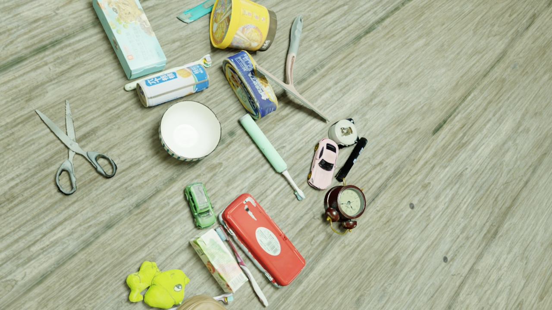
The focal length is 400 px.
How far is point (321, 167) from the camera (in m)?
0.884
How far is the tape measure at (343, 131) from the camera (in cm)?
94.4
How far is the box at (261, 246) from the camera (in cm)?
80.1
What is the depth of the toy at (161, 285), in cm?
70.3
